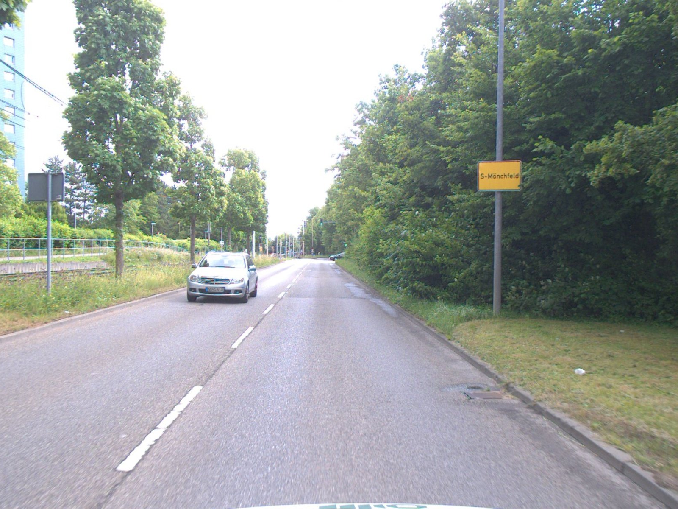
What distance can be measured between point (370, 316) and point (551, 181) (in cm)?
553

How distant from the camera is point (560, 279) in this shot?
14.9 meters

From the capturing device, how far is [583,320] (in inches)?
562

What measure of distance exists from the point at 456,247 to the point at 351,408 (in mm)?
10479

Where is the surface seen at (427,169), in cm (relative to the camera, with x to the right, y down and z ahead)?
(257, -235, 1985)

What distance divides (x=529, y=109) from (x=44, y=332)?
463 inches

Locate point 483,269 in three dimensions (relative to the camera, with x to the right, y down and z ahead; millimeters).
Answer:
(3497, 346, 16553)

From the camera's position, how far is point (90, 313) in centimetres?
1484

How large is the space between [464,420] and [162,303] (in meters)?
14.1

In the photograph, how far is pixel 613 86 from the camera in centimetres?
1571

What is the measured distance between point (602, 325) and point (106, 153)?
1493cm

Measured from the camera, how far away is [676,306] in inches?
561

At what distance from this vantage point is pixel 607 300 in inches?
570

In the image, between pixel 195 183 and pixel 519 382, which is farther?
pixel 195 183

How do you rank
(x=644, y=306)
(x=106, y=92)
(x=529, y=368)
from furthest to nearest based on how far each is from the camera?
(x=106, y=92) → (x=644, y=306) → (x=529, y=368)

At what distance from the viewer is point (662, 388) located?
274 inches

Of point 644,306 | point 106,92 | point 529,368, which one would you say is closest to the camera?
point 529,368

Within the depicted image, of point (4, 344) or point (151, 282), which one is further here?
point (151, 282)

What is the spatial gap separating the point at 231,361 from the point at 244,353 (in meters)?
0.80

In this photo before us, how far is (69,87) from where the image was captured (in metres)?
22.6

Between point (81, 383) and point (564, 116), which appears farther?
point (564, 116)

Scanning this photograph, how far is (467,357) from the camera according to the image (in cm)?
1016

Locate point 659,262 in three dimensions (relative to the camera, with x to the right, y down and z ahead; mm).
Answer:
(6793, 161, 14495)
